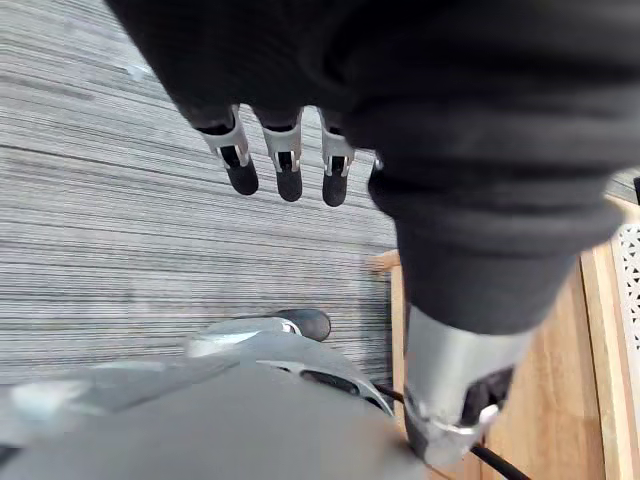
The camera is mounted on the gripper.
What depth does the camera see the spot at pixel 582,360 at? ~320 mm.
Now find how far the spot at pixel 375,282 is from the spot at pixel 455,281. ~635 mm.
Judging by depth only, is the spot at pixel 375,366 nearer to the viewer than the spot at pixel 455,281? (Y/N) N.
